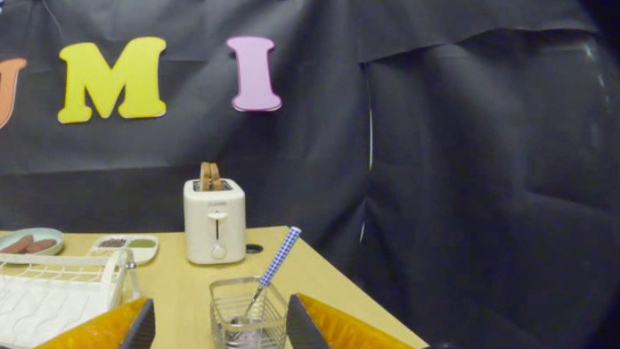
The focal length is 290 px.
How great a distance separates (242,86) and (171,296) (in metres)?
0.731

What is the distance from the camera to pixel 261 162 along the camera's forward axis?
35.83 inches

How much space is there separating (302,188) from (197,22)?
29.05 inches

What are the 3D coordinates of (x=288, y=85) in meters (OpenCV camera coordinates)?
(-0.058, -0.343, 0.928)

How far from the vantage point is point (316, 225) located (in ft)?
3.285

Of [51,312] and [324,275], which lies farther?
[324,275]

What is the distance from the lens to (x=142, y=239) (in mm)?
584

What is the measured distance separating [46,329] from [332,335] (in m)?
0.367

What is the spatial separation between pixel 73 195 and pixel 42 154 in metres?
0.185

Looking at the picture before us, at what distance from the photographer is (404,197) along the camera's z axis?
892mm

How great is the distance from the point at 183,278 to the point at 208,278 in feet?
0.144

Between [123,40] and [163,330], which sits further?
[123,40]

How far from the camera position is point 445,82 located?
707 millimetres

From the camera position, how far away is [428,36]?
708mm

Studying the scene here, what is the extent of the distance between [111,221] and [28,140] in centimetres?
41.4

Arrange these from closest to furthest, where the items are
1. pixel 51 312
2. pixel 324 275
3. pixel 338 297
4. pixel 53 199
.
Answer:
pixel 51 312 → pixel 338 297 → pixel 324 275 → pixel 53 199

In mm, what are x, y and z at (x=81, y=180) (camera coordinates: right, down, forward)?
(-654, 13, 642)

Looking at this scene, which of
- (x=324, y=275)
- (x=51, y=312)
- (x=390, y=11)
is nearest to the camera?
(x=51, y=312)

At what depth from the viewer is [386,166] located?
0.971 metres

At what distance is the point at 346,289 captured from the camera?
0.452 meters

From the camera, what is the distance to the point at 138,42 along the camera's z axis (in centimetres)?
68.9

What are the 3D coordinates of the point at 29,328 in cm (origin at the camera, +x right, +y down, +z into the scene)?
(-33.4, 23.4, 17.4)
